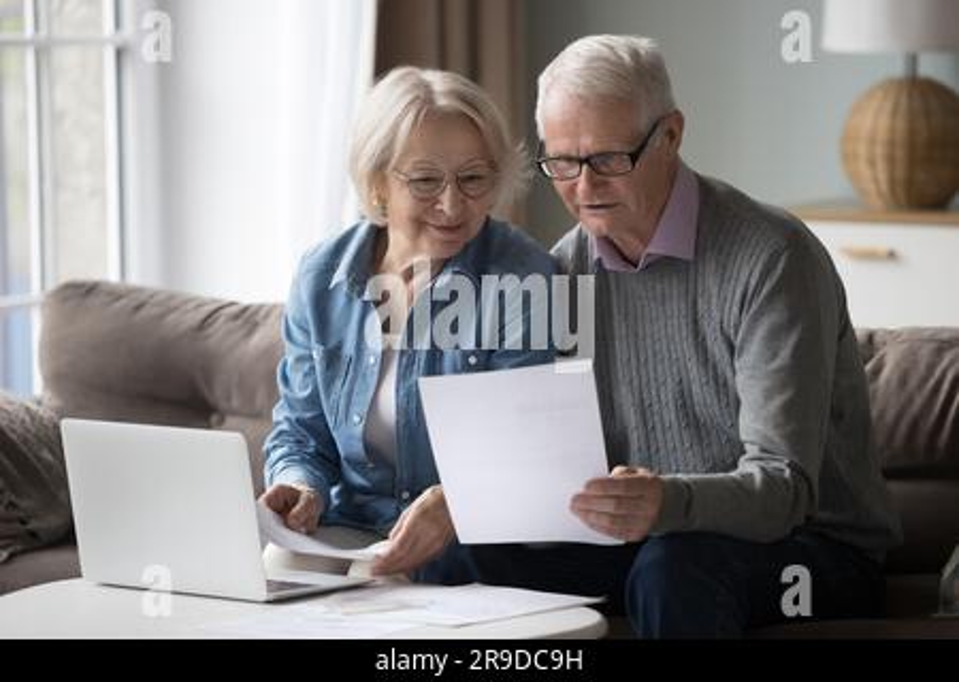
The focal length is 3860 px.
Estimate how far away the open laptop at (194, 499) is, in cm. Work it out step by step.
Opposite edges: (78, 554), (366, 579)
Actual size: about 33.6 cm
Apparent size = sqrt((366 - 78)^2 + (579 - 554)^2) = 289 px
Distance = focal length * actual size / apparent size = 3860 * 33.6 / 289 = 448.8 cm
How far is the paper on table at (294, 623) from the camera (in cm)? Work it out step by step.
Opposite edges: (199, 627), (415, 627)
Actual size: about 23.3 cm
Apparent size = 415 - 199 = 216 px
Distance = focal length * actual size / apparent size = 3860 * 23.3 / 216 = 416.4 cm
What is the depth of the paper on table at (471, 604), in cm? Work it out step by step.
Opposite edges: (308, 610), (599, 602)
Actual size: about 32.6 cm
Apparent size = sqrt((599 - 308)^2 + (610 - 602)^2) = 291 px
Distance = focal length * actual size / apparent size = 3860 * 32.6 / 291 = 432.4 cm
